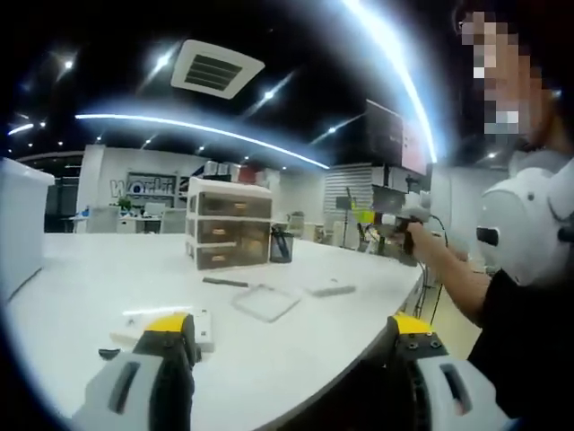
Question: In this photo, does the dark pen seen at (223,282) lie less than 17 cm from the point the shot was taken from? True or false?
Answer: False

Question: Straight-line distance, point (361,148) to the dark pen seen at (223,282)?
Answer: About 454.5 cm

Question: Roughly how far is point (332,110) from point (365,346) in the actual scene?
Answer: About 334.8 cm

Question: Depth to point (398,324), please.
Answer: About 8.8 cm

